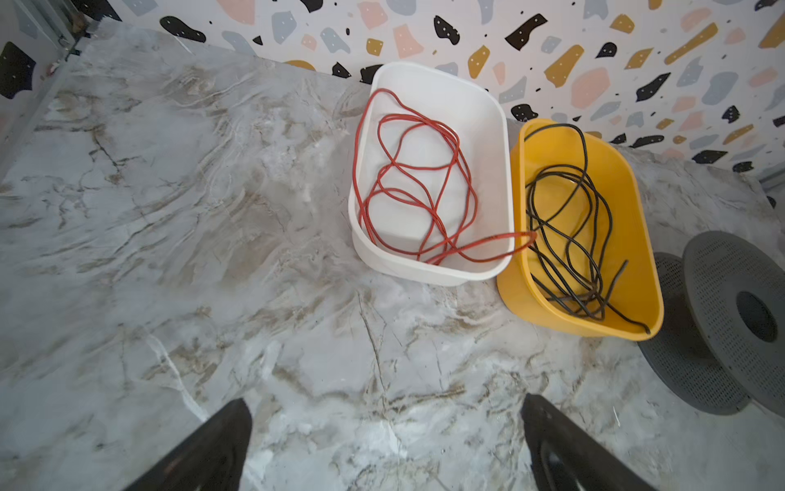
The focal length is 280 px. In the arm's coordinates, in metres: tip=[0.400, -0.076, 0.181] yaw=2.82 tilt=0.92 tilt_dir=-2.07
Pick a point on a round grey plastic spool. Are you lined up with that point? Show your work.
Round grey plastic spool: pixel (677, 353)
Going straight down, the gripper lands at: (342, 404)
Offset right in the image ≈ 0.411 m
Offset up in the image ≈ 0.046 m
Image right, in the arm's axes = (cos(yaw), sin(yaw)) = (cos(2.82), sin(2.82)) = (-0.949, 0.316)
Image up, in the arm's axes = (-sin(yaw), cos(yaw)) = (-0.316, -0.949)
Move = offset right · image right + offset up · image up = 0.411 · (-0.949, 0.316) + 0.046 · (-0.316, -0.949) = (-0.405, 0.086) m
Target = tip + move = (0.400, -0.076) + (-0.405, 0.086) = (-0.005, 0.010) m
Length of the move = √((-0.405)² + 0.086²) = 0.414 m
Lined up (within 0.02 m)? 0.414 ≥ 0.02, so no
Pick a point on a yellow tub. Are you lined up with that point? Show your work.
Yellow tub: pixel (554, 147)
Going straight down, the gripper lands at: (342, 404)
Offset right in the image ≈ 0.257 m
Offset up in the image ≈ 0.280 m
Image right, in the arm's axes = (cos(yaw), sin(yaw)) = (cos(2.82), sin(2.82)) = (-0.949, 0.316)
Image up, in the arm's axes = (-sin(yaw), cos(yaw)) = (-0.316, -0.949)
Move = offset right · image right + offset up · image up = 0.257 · (-0.949, 0.316) + 0.280 · (-0.316, -0.949) = (-0.332, -0.185) m
Target = tip + move = (0.400, -0.076) + (-0.332, -0.185) = (0.068, -0.261) m
Length of the move = √((-0.332)² + (-0.185)²) = 0.380 m
Lined up (within 0.02 m)? 0.380 ≥ 0.02, so no
